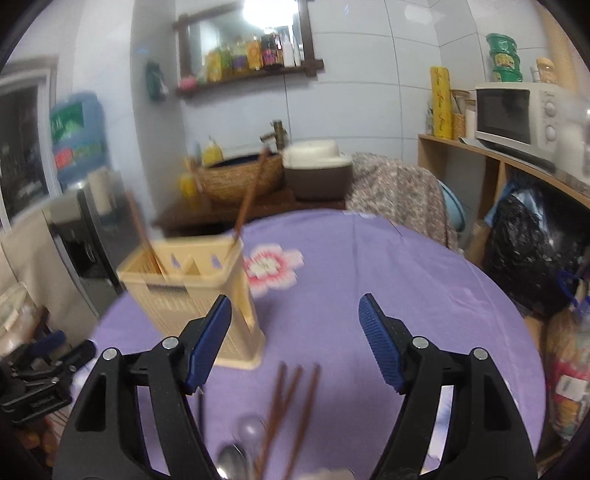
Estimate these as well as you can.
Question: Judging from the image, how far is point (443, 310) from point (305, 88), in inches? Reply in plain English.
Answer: Point (305, 88) lies at a distance from point (443, 310) of about 42.9 in.

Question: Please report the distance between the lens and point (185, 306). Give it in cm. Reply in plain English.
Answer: The camera is separated from point (185, 306) by 19.6 cm.

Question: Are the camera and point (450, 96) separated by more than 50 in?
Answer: no

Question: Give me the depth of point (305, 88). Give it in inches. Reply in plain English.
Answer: From where the picture was taken, point (305, 88) is about 37.0 in away.

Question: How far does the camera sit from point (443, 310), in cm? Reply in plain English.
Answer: From where the picture was taken, point (443, 310) is about 28.1 cm away.

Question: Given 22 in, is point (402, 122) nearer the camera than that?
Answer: no

